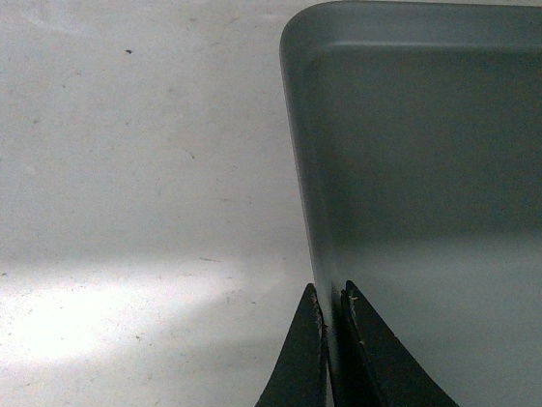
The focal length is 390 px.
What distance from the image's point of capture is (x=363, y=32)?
0.549 feet

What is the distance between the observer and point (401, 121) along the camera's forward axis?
14.7 cm

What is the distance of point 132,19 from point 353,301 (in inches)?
6.30

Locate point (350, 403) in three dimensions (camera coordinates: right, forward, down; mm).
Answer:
(18, 87, 46)

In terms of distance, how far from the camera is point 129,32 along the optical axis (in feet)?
0.567

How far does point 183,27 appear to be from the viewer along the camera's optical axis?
0.176 metres

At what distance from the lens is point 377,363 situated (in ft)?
0.229

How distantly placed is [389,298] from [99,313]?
0.263 ft

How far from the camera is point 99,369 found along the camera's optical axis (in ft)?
0.329

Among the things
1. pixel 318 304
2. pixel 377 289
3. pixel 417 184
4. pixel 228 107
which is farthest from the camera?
pixel 228 107

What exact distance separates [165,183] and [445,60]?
133 millimetres

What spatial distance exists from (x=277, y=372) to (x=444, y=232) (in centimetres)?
7.6

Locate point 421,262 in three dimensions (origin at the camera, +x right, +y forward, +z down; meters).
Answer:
(0.045, 0.113, 0.017)

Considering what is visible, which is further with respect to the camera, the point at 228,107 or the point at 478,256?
the point at 228,107

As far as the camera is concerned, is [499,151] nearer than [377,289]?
No

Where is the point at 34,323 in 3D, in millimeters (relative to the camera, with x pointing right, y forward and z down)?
(-63, 106, 32)

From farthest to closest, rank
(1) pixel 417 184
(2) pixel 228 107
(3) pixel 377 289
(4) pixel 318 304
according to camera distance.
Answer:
(2) pixel 228 107 → (1) pixel 417 184 → (3) pixel 377 289 → (4) pixel 318 304

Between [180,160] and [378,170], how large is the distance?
0.069 meters

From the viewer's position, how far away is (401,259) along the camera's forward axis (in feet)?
0.372

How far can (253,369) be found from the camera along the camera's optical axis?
9.9 centimetres

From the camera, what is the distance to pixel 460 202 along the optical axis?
125 mm

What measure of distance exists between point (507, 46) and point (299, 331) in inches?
7.06

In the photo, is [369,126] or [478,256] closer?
[478,256]
